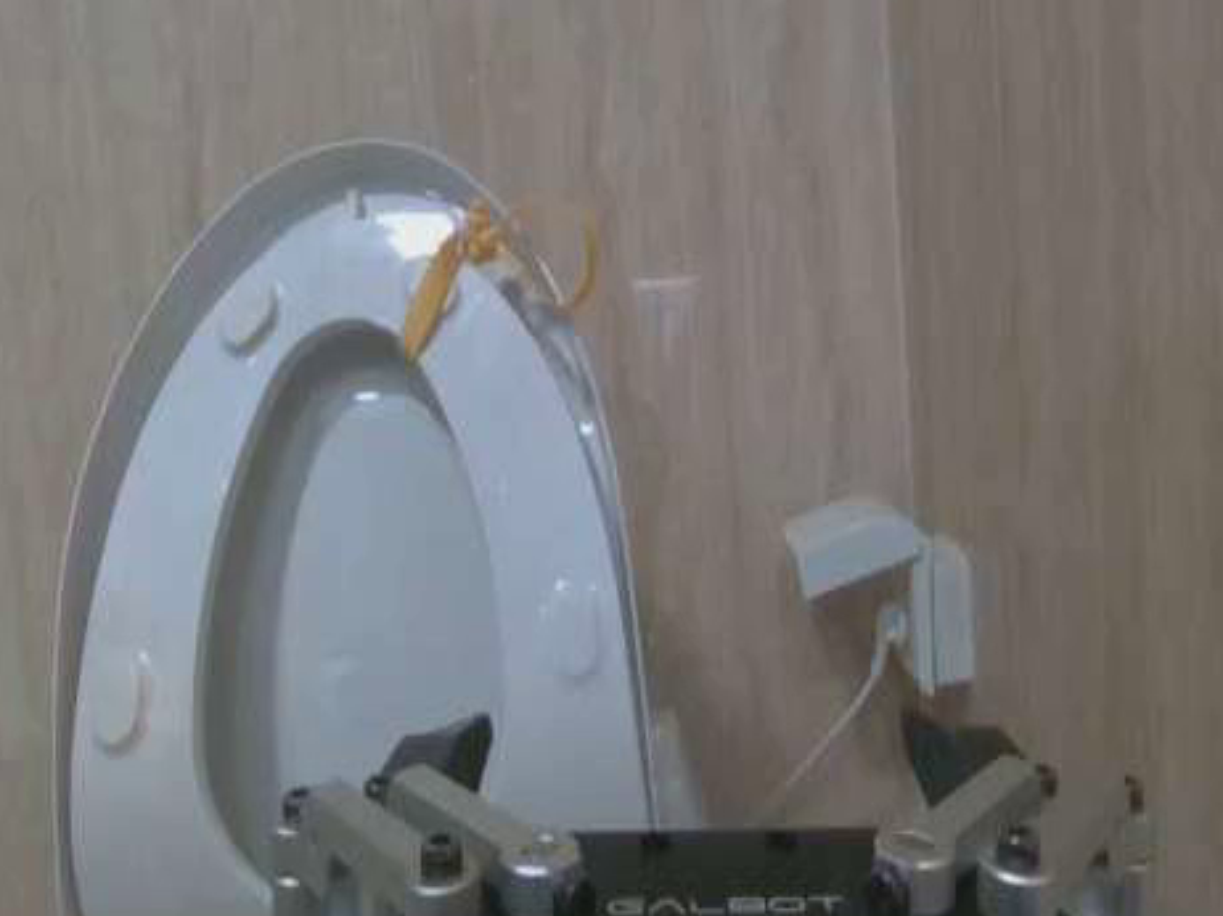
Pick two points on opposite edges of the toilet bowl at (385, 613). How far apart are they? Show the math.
Physical size: about 36.4 cm
Endpoints: (60, 642), (630, 592)
Size in pixels = sqrt((630 - 60)^2 + (642 - 592)^2) = 572 px
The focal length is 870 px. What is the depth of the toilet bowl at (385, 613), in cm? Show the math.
Depth = focal length * physical size / size in pixels = 870 * 36.4 / 572 = 55.4 cm
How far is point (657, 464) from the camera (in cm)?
88.4
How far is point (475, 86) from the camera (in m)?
0.849
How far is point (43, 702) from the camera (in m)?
0.880
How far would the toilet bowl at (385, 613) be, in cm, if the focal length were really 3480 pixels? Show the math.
Depth = focal length * physical size / size in pixels = 3480 * 36.4 / 572 = 221.5 cm
